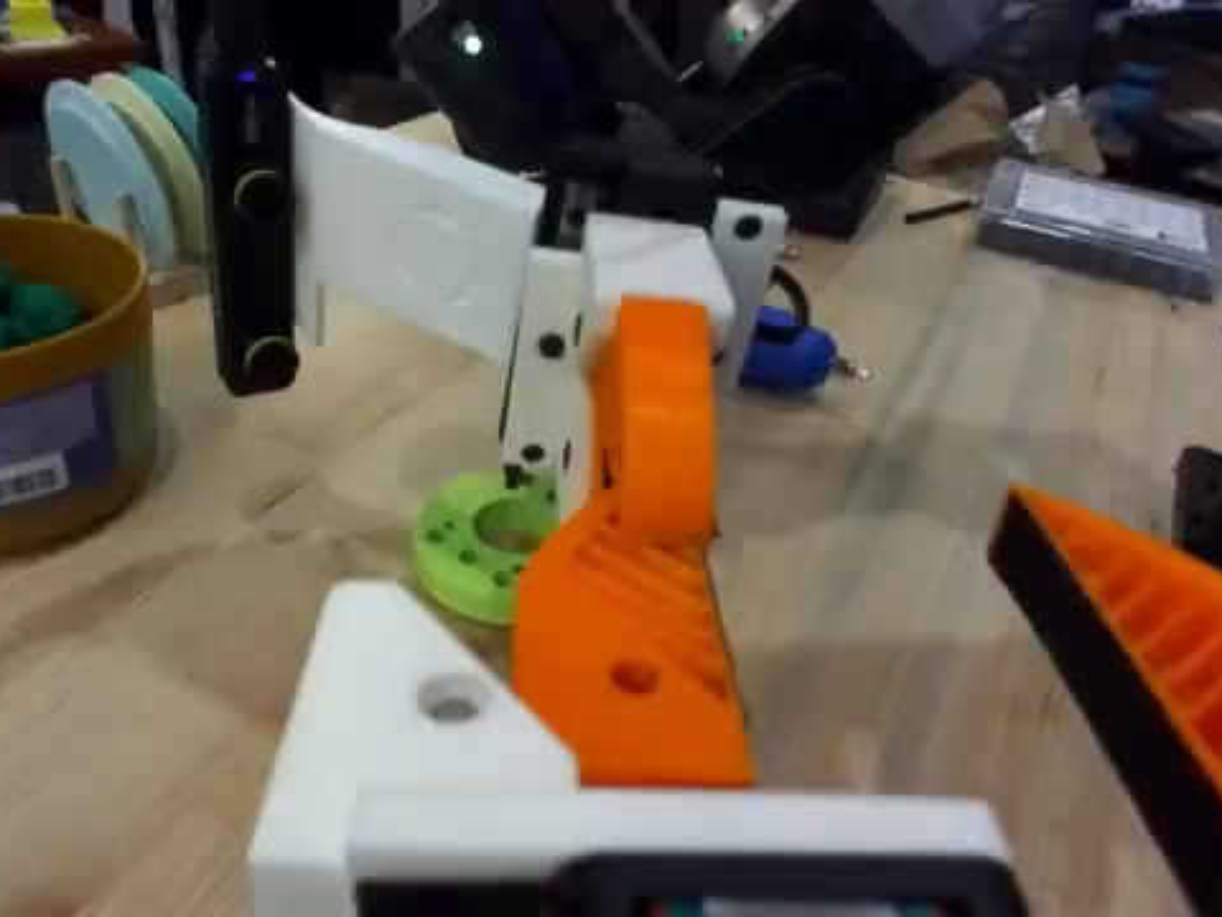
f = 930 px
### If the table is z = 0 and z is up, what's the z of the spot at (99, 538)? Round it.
It's 0 cm up.

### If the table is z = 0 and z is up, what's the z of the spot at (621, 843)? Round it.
Its height is 21 cm.

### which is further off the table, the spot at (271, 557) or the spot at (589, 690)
It's the spot at (589, 690).

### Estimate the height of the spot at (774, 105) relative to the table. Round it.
It's 20 cm up.

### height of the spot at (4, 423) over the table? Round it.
Its height is 7 cm.

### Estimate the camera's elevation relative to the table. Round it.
The camera is at 28 cm.

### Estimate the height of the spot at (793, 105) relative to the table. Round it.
Its height is 20 cm.

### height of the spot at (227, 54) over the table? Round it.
Its height is 21 cm.

